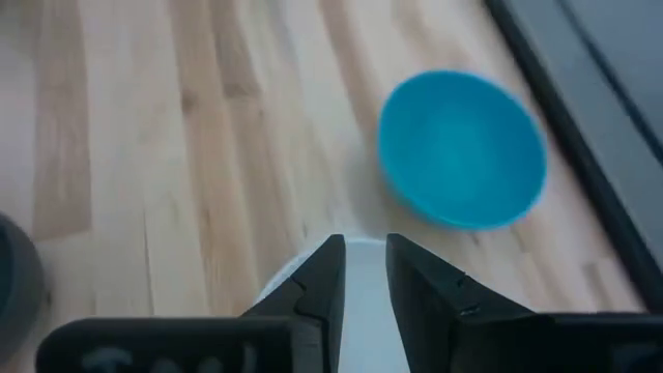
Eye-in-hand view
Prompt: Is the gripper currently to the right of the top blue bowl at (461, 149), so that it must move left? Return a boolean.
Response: False

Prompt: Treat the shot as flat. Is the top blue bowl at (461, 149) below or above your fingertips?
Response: The top blue bowl at (461, 149) appears above the fingertips in the shot.

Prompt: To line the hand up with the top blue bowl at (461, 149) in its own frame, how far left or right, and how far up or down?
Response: It's 0.119 m to the right and 0.027 m down.

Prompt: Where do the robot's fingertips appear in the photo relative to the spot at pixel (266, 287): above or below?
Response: The robot's fingertips appear above the spot at pixel (266, 287) in the photo.

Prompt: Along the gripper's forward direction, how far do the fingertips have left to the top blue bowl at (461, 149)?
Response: I'd say 0.235 m.

